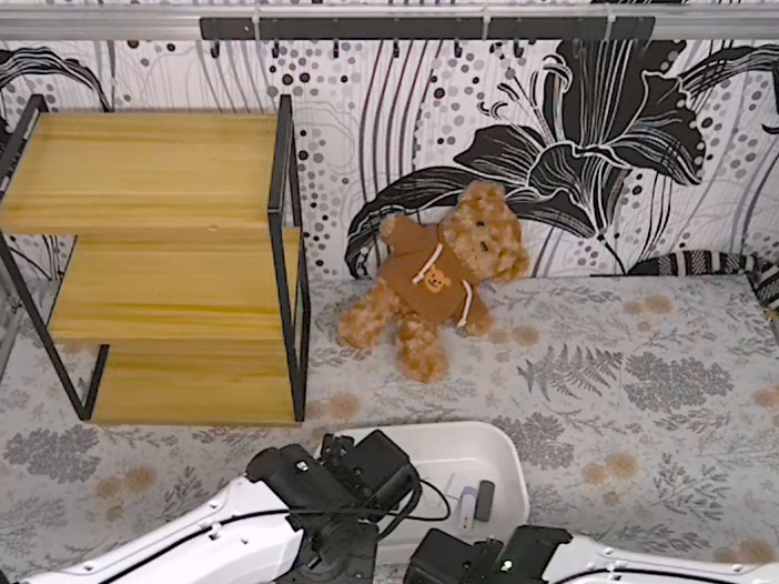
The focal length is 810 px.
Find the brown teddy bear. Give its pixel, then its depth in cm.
(435, 274), 112.0 cm
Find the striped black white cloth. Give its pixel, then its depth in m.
(770, 280), 1.233 m
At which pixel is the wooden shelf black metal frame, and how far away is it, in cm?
(167, 278), 101.5 cm
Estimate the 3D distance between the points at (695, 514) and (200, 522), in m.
0.694
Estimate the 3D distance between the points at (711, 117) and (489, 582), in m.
0.748
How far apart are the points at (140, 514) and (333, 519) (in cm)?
48.8
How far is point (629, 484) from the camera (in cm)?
101.1
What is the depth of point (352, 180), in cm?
114.1
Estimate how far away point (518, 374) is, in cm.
112.8
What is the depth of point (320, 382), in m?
1.121
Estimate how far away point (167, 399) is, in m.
1.079
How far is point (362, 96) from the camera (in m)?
1.041
